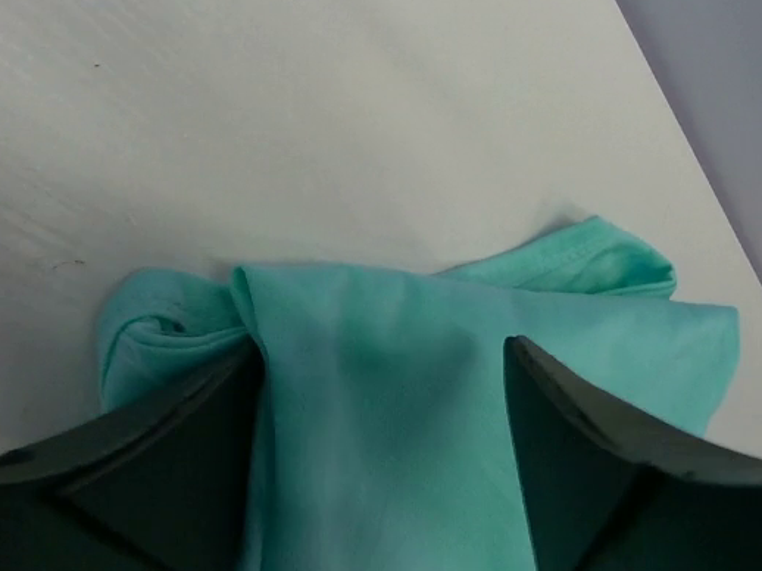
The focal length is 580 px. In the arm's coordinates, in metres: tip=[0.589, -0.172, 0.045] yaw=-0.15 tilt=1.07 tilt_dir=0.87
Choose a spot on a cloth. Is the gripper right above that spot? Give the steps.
Cloth: at (386, 518)
Where the gripper would land: (376, 343)
Error right in the picture ≈ -0.001 m
Error up in the picture ≈ -0.045 m
Picture right, in the arm's axes = (cos(yaw), sin(yaw)) = (cos(-0.15), sin(-0.15)) = (0.989, -0.149)
Picture up, in the arm's axes = (-sin(yaw), cos(yaw)) = (0.149, 0.989)
Move = error right × picture right + error up × picture up = -0.001 × (0.989, -0.149) + (-0.045) × (0.149, 0.989) = (-0.008, -0.044) m
New position = tip + move = (0.589, -0.172) + (-0.008, -0.044) = (0.581, -0.216) m
Length of the move = √((-0.008)² + (-0.044)²) = 0.045 m
Lined up (within 0.02 m)? 0.045 ≥ 0.02, so no
